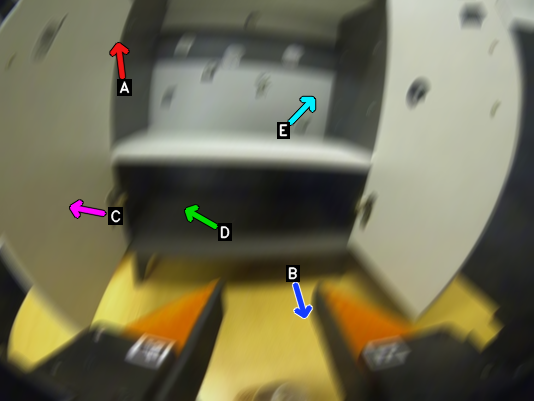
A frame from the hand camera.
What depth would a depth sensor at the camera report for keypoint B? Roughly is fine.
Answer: Approximately 38 centimetres.
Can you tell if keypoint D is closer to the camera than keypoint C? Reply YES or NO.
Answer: NO
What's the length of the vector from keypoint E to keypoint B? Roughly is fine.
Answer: It's about 59 centimetres.
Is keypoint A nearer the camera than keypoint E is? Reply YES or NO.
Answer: YES
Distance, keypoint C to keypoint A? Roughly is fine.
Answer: They're about 28 centimetres apart.
